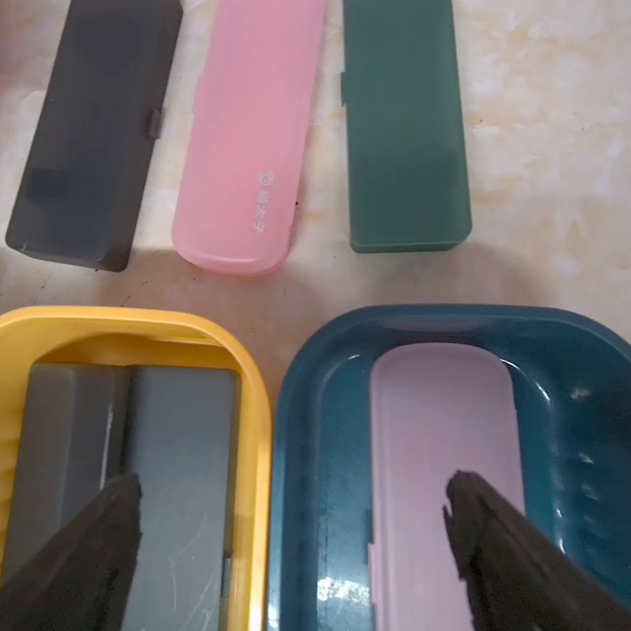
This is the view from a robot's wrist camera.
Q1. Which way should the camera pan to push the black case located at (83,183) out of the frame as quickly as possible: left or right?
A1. Right

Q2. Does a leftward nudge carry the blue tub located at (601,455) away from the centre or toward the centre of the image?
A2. Toward the centre

